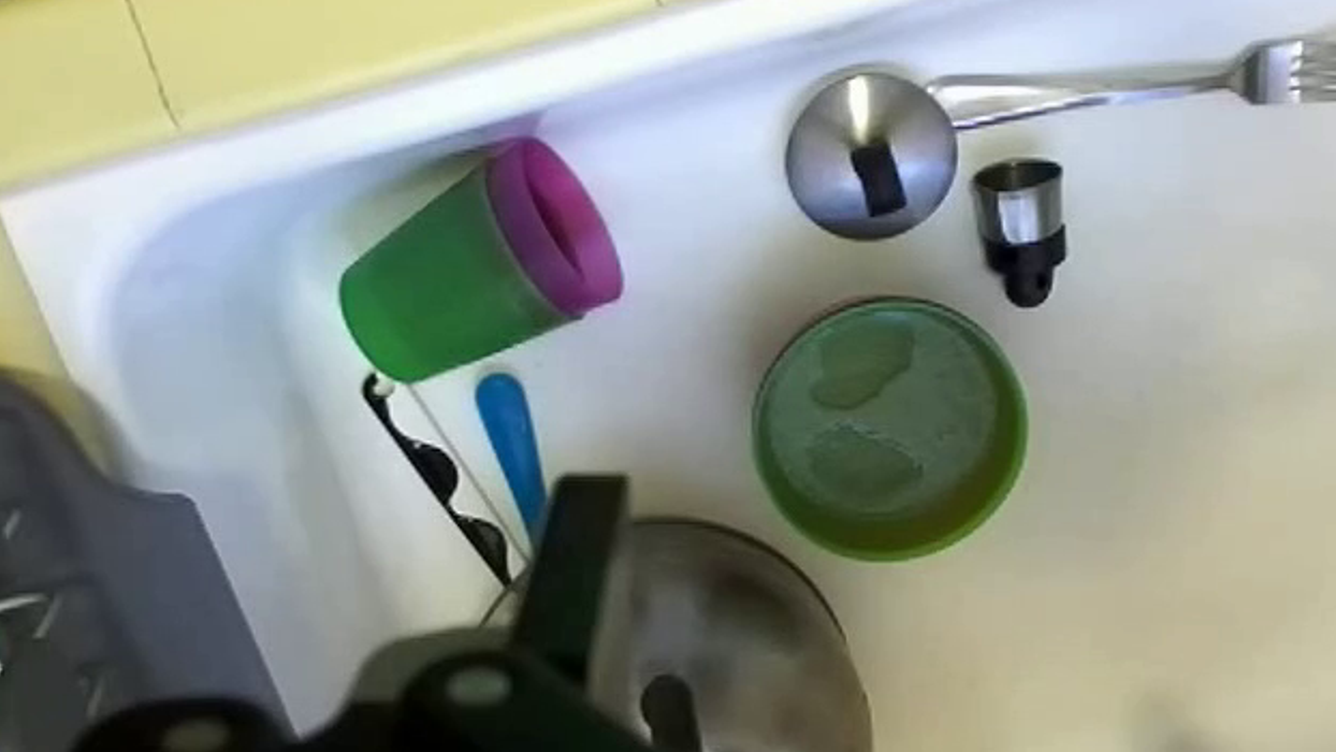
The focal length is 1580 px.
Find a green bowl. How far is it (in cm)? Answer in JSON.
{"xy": [883, 396], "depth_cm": 68.9}
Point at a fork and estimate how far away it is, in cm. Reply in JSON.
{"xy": [1296, 69], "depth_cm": 66.6}
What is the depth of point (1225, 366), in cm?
72.6
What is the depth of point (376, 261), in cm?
64.1
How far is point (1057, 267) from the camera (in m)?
0.691
